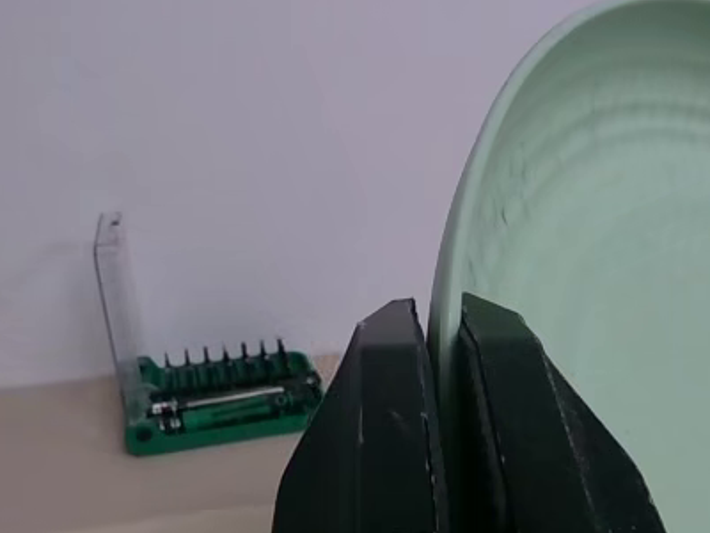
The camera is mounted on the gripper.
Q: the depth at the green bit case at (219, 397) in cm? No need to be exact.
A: approximately 56 centimetres
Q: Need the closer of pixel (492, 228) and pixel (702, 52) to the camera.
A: pixel (492, 228)
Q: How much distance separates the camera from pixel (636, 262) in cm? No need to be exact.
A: approximately 14 centimetres
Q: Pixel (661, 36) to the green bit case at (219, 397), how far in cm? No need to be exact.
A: approximately 47 centimetres
